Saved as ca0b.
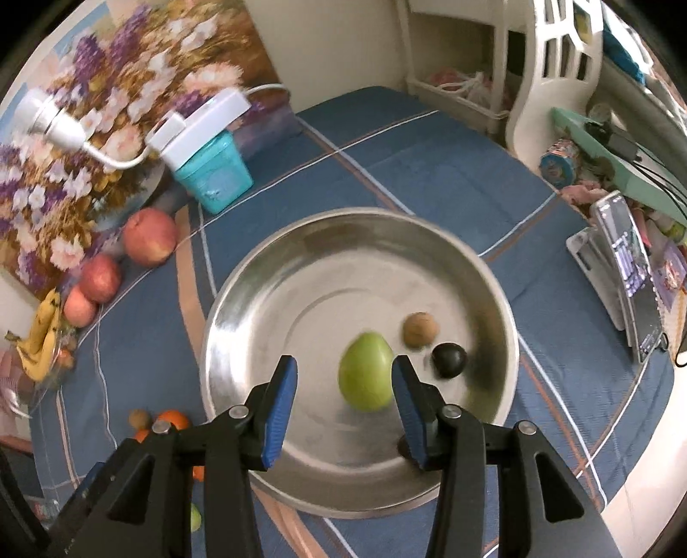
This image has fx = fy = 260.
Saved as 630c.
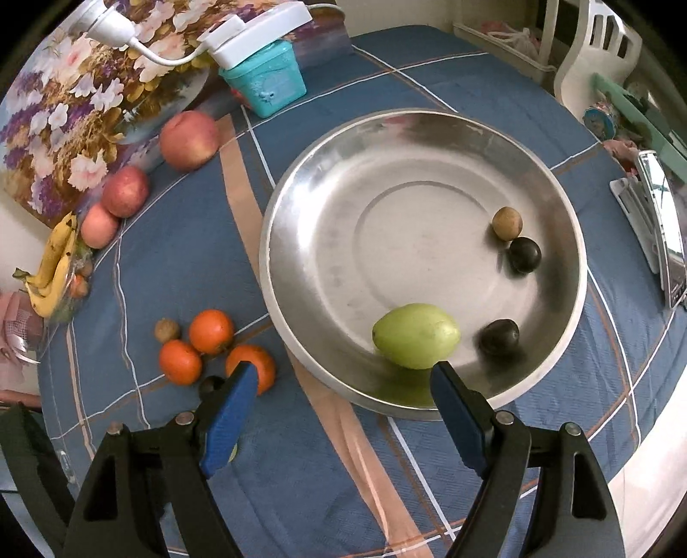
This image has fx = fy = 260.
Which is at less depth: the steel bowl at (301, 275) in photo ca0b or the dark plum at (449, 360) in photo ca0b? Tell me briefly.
the dark plum
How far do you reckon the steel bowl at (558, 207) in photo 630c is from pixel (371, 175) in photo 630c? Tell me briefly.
Looks like 0.156 m.
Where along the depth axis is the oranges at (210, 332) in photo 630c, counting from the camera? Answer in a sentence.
It's roughly 0.176 m from the lens.
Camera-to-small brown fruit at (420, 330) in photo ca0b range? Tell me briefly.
Close to 0.178 m.
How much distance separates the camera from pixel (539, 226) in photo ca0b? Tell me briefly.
Estimated at 0.210 m.
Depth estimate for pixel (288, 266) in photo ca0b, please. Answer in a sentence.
It's about 0.231 m away.
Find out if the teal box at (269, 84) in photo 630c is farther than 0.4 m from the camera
no
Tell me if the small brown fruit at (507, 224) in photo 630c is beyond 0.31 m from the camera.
no
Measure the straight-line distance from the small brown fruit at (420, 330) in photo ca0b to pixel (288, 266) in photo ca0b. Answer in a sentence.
My estimate is 0.125 m.
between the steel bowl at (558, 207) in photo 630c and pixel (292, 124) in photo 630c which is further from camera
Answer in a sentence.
The more distant is pixel (292, 124) in photo 630c.
